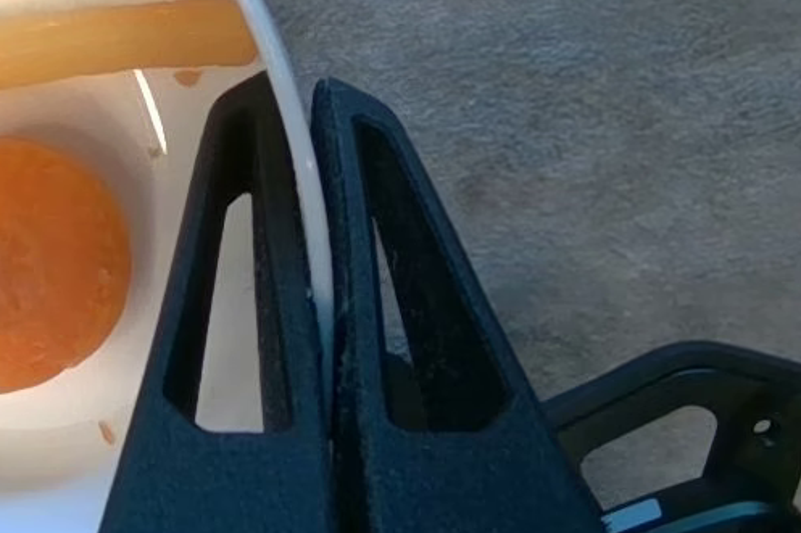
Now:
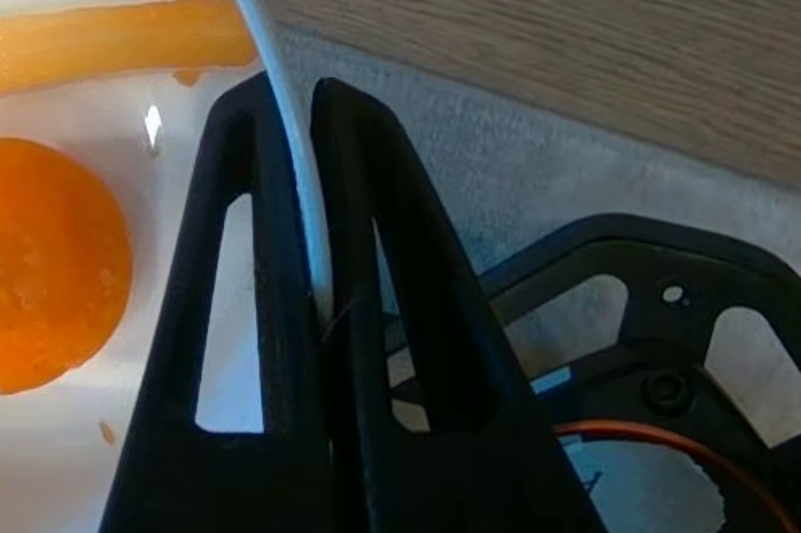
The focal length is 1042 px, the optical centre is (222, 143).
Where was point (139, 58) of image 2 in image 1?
moved
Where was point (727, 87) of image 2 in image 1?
out of view
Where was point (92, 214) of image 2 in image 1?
moved
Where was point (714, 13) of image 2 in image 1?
out of view
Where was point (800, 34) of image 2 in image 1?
out of view
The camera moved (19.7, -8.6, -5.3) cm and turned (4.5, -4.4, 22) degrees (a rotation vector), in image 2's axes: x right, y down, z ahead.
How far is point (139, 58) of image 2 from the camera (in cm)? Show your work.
In image 1: it moved, so can't triangulate
Estimated depth ~ 13.3 cm
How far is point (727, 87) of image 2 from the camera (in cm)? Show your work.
In image 1: out of view, so can't triangulate
Estimated depth ~ 72.8 cm
